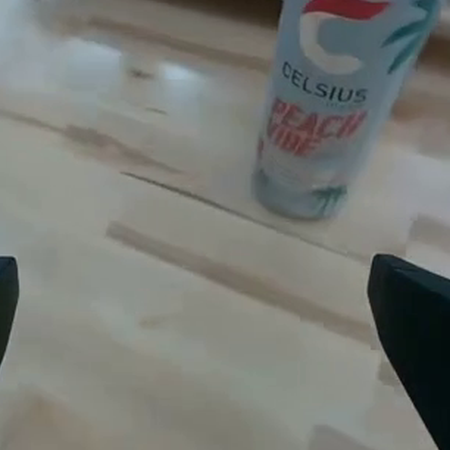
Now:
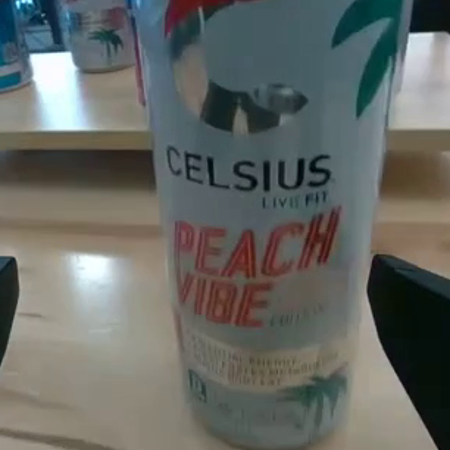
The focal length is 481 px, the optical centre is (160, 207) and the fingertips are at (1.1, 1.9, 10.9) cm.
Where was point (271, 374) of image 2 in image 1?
[306, 181]
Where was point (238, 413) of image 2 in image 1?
[283, 196]
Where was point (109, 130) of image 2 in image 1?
out of view
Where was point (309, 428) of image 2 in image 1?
[318, 210]
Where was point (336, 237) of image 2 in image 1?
[359, 126]
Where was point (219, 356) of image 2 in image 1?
[281, 167]
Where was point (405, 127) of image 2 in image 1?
out of view
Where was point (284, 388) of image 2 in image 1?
[311, 189]
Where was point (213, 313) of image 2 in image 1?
[285, 146]
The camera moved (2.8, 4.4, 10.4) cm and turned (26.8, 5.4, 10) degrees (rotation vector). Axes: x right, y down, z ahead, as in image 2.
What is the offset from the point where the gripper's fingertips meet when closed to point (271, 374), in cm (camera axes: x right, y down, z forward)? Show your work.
In image 1: (306, 181)
Lens distortion: small
Corrected for the turn = (306, 181) rotated by (-26.8, -5.4, -10) degrees = (280, 391)
Shift in y = 391 − 374 = 17 px
Pixels from centre = 391 − 207 = 184 px
Depth = (focal length × move down − pixels from centre × move ahead) ÷ shift = (481 × 4.4 − 184 × 10.4) ÷ 17 = (2116.4 − 1913.6) ÷ 17 = 202.8 ÷ 17 = 11.9 cm
Right of the camera = (x − centre x) × depth ÷ focal length = (271 − 160) × 11.9 ÷ 481 = 2.7 cm
Down from the camera = (y − centre y) × depth ÷ focal length = (374 − 207) × 11.9 ÷ 481 = 4.1 cm
From the fingertips = (right, down, depth) − fingertips = (2.7, 4.1, 11.9) − (1.1, 1.9, 10.9) = (1.6, 2.2, 1.0) cm
Would closing now pinch that exact spot? no
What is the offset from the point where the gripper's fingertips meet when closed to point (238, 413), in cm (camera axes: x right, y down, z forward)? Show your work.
In image 1: (283, 196)
Lens distortion: small, but there's too little parallax to triangulate reliably
Depth ≈ 14.2 cm
Right of the camera = (x − centre x) × depth ÷ focal length = (238 − 160) × 14.2 ÷ 481 = 2.3 cm
Down from the camera = (y − centre y) × depth ÷ focal length = (413 − 207) × 14.2 ÷ 481 = 6.1 cm
From the fingertips = (right, down, depth) − fingertips = (2.3, 6.1, 14.2) − (1.1, 1.9, 10.9) = (1.2, 4.2, 3.3) cm
Would closing now pinch that exact spot? no
